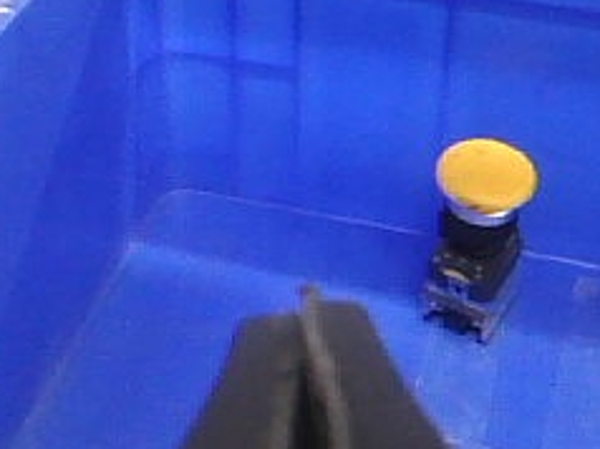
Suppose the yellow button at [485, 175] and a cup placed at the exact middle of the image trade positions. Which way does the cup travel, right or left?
Right.
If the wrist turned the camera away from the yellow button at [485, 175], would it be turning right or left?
Left.
